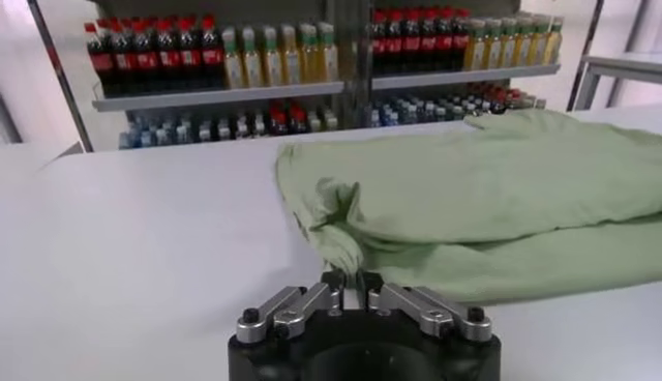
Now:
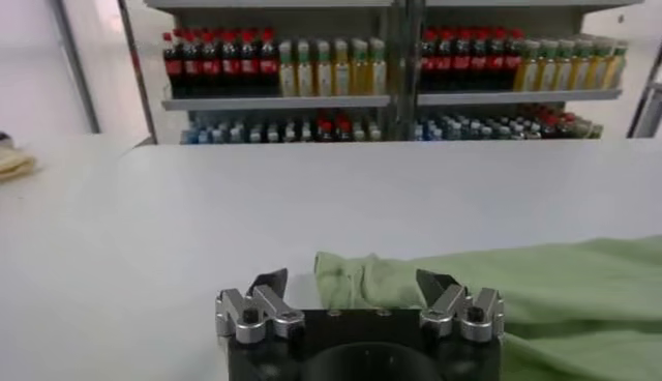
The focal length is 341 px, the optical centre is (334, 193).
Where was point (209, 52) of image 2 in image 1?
[142, 43]
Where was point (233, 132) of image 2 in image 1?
[179, 130]
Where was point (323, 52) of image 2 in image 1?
[270, 39]
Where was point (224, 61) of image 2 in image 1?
[162, 53]
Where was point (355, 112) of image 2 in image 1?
[309, 101]
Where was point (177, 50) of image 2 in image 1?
[104, 42]
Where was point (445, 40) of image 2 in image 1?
[394, 22]
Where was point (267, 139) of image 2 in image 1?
[218, 135]
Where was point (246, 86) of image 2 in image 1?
[189, 79]
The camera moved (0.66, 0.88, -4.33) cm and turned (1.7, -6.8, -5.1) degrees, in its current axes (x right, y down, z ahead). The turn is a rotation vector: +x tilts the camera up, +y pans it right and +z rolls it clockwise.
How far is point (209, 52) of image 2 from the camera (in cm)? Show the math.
In image 1: (142, 43)
Lens distortion: small
Without the rotation = (142, 43) rotated by (-1.7, 6.8, 5.1) degrees = (207, 49)
Shift in y = 49 - 52 = -3 px, too small to triangulate
Estimated depth ≈ 122.7 cm
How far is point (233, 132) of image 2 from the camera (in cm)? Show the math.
In image 1: (179, 130)
Lens distortion: small
Without the rotation = (179, 130) rotated by (-1.7, 6.8, 5.1) degrees = (232, 132)
Shift in x = 232 - 233 = -1 px, too small to triangulate
Estimated depth ≈ 136.9 cm
